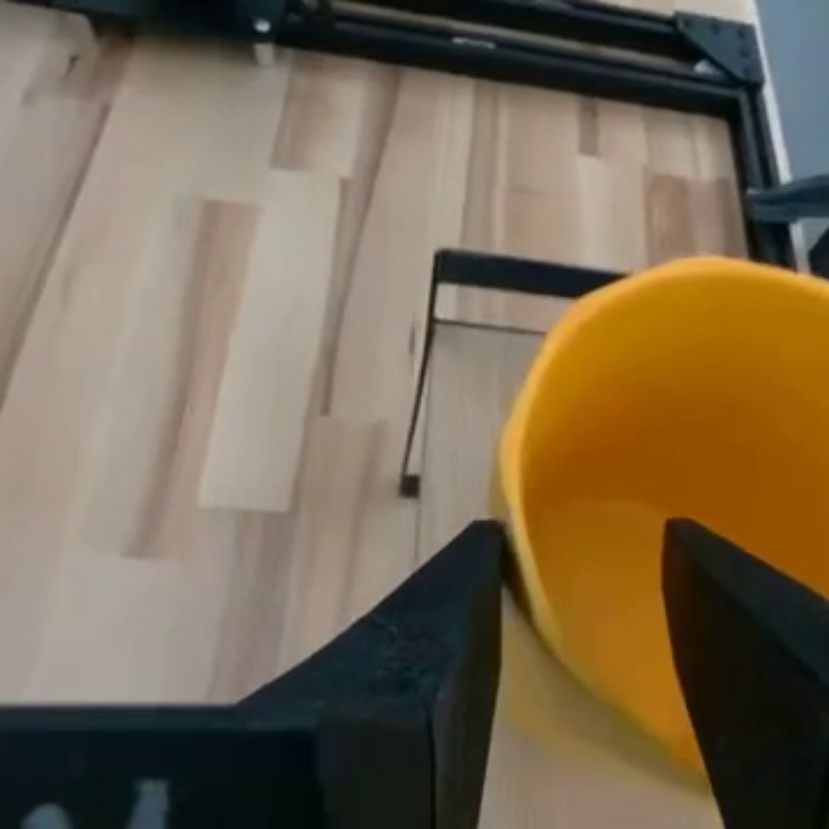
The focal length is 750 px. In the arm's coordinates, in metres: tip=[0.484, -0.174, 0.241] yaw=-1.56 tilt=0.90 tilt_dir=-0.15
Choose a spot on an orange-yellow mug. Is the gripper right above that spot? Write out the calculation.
Orange-yellow mug: at (733, 404)
Going straight down, the gripper lands at: (431, 742)
Gap right in the picture ≈ 0.040 m
Gap up in the picture ≈ 0.043 m
Picture right, in the arm's axes = (cos(yaw), sin(yaw)) = (cos(-1.56), sin(-1.56)) = (0.011, -1.000)
Picture up, in the arm's axes = (-sin(yaw), cos(yaw)) = (1.000, 0.011)
Move = gap right × picture right + gap up × picture up = 0.040 × (0.011, -1.000) + 0.043 × (1.000, 0.011) = (0.043, -0.040) m
Target = tip + move = (0.484, -0.174) + (0.043, -0.040) = (0.527, -0.214) m
Length of the move = √(0.043² + (-0.040)²) = 0.059 m
Lined up (within 0.02 m)? 0.059 ≥ 0.02, so no
